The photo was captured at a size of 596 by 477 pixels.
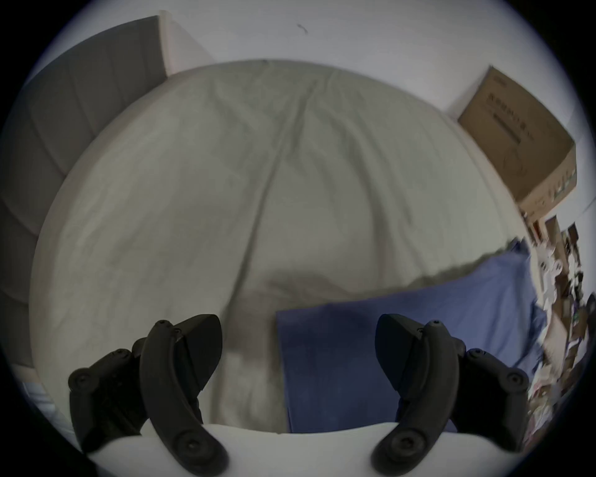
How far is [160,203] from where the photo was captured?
0.130 metres

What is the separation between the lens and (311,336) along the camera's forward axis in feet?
0.330

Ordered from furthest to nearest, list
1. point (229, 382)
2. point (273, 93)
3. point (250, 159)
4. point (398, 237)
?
point (273, 93)
point (250, 159)
point (398, 237)
point (229, 382)

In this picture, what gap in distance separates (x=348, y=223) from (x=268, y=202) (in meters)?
0.067

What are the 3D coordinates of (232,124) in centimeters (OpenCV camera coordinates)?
(-8.8, -15.2, 19.2)

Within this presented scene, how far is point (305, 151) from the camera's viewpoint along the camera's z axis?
0.582 feet

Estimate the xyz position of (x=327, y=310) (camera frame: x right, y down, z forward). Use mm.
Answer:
(19, 47, 109)

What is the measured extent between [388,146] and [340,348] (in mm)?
257

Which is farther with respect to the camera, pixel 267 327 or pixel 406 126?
pixel 406 126

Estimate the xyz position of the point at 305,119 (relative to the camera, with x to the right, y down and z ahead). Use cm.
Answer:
(1.0, -16.8, 21.2)

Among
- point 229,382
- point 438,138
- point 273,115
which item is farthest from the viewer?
point 438,138

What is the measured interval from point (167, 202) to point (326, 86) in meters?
0.415

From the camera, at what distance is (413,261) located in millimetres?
132

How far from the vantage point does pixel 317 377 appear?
0.089 metres

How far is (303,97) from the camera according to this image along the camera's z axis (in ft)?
0.836

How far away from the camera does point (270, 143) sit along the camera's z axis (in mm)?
178

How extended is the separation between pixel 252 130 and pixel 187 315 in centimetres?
20.6

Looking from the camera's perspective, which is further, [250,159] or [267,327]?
[250,159]

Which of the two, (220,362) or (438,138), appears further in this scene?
(438,138)

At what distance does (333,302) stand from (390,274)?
0.053 m

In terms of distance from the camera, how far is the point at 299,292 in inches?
4.43

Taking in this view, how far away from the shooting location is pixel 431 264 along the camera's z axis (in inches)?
5.24

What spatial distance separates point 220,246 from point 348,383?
0.425 ft
